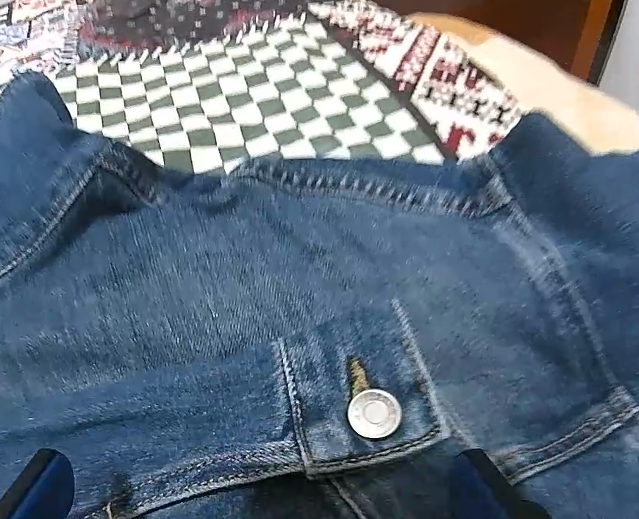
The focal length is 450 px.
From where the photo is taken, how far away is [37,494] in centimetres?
7.3

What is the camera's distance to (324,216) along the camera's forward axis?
192mm

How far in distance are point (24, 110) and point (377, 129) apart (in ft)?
0.586

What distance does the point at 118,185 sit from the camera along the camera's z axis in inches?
7.11

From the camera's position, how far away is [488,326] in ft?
0.525

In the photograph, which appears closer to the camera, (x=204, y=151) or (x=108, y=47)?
(x=204, y=151)

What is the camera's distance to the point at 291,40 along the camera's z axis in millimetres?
295

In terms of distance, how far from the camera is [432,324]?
0.164 m

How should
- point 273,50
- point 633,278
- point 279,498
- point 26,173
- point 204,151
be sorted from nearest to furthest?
point 279,498
point 633,278
point 26,173
point 204,151
point 273,50

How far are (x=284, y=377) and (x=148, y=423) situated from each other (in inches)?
1.93

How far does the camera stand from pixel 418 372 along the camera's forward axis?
13.9 centimetres

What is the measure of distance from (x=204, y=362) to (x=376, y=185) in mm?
110

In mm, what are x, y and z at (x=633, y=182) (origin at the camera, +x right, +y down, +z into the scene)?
(127, -36, 149)

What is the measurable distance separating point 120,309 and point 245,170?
83 mm

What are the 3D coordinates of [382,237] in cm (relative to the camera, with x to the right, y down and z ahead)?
(2.6, -0.9, 18.9)

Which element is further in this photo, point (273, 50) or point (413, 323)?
point (273, 50)

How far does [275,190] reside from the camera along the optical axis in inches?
7.73

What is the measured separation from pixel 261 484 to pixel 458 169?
17.0cm

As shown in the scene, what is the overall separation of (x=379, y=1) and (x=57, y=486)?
6.233ft

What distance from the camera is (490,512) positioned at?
84mm

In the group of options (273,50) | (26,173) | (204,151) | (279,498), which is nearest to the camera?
(279,498)

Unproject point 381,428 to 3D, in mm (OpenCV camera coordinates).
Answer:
(19, 50, 128)
